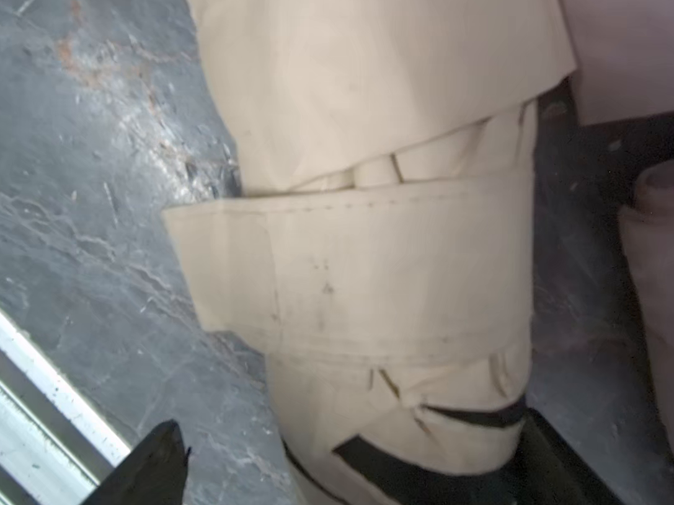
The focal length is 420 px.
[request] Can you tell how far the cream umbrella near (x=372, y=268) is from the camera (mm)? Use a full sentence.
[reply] The depth of the cream umbrella near (x=372, y=268) is 75 mm.
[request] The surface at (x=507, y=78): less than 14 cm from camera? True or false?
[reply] true
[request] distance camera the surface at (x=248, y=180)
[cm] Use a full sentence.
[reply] Looking through the camera, the surface at (x=248, y=180) is about 8 cm away.
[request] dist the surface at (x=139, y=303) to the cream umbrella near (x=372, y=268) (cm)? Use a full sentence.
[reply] Measured point to point, the surface at (x=139, y=303) and the cream umbrella near (x=372, y=268) are 8 cm apart.
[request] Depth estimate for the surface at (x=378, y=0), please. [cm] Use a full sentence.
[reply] Seen from the camera, the surface at (x=378, y=0) lies at a depth of 7 cm.
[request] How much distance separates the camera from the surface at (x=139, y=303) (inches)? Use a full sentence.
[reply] The camera is separated from the surface at (x=139, y=303) by 5 in.
